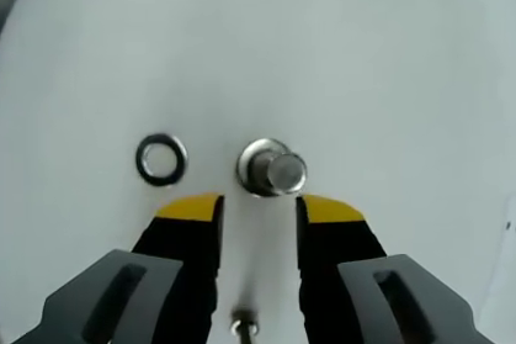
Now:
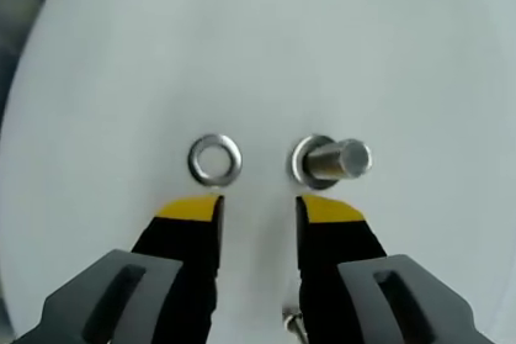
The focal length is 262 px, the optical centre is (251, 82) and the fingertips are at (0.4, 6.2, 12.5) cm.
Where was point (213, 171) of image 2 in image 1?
[160, 169]
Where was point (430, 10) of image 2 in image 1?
[415, 6]
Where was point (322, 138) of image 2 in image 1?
[275, 143]
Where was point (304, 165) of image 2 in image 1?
[249, 172]
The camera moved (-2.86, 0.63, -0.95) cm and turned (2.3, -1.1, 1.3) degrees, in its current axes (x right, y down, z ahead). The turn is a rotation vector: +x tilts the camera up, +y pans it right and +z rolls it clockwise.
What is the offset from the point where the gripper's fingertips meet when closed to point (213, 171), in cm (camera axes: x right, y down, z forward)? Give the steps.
In image 1: (160, 169)
Lens distortion: too large to triangulate
Depth by eye ≈ 16.3 cm
Right of the camera ≈ -2.5 cm
Down from the camera ≈ 5.8 cm
Offset = (right, down, depth) − fingertips = (-2.5, 5.8, 16.3) − (0.4, 6.2, 12.5) = (-2.9, -0.4, 3.8) cm
Is that point where the fingertips would close? no
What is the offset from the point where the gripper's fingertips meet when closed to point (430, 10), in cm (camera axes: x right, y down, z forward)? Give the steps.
In image 1: (415, 6)
Lens distortion: too large to triangulate
Depth by eye ≈ 22.7 cm
Right of the camera ≈ 19.3 cm
Down from the camera ≈ -7.7 cm
Offset = (right, down, depth) − fingertips = (19.3, -7.7, 22.7) − (0.4, 6.2, 12.5) = (18.9, -13.9, 10.2) cm
Is that point where the fingertips would close? no
